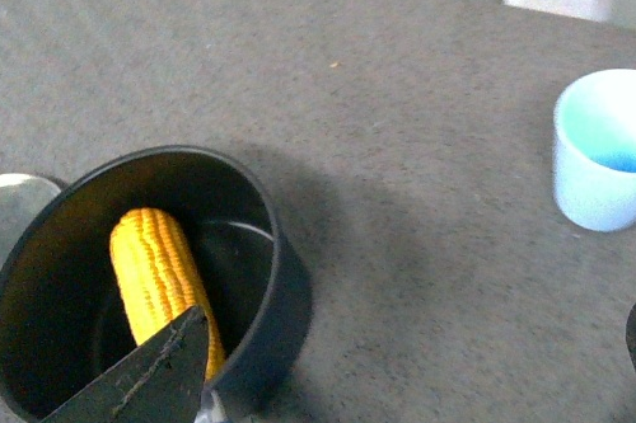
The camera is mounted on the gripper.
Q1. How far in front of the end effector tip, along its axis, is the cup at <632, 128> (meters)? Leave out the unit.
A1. 0.219

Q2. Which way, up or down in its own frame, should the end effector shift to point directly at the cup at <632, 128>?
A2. down

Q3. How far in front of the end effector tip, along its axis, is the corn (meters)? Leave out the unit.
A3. 0.176

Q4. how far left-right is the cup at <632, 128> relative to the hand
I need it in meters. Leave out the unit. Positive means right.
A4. 0.152

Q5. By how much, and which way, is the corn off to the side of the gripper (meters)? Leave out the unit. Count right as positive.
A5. -0.146

